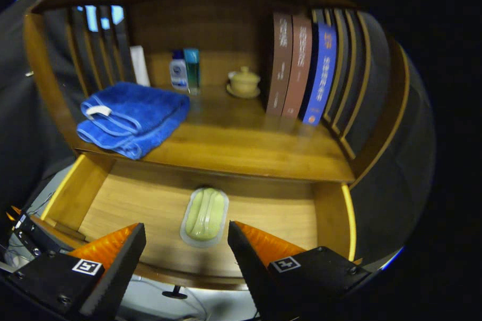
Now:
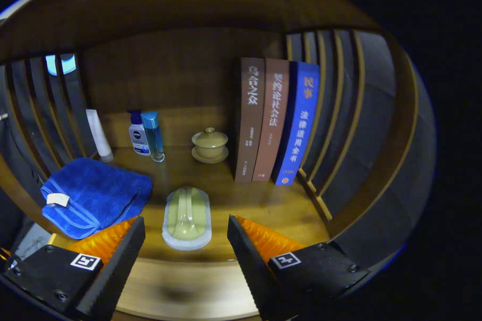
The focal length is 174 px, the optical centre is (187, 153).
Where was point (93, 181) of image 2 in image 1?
[137, 98]
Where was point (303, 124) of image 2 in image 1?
[326, 67]
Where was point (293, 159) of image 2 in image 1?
[319, 98]
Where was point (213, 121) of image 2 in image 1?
[247, 64]
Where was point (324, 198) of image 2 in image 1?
[347, 139]
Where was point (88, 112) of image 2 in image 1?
[134, 49]
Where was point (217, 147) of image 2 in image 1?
[250, 83]
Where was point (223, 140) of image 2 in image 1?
[256, 78]
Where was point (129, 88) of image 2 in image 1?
[173, 33]
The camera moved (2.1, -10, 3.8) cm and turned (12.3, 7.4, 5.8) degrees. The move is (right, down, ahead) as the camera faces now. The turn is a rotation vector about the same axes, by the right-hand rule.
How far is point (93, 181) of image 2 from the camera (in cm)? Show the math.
In image 1: (137, 98)
Lens distortion: too large to triangulate
Depth ≈ 27.2 cm
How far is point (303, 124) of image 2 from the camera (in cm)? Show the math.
In image 1: (326, 67)
Lens distortion: too large to triangulate
Depth ≈ 23.0 cm
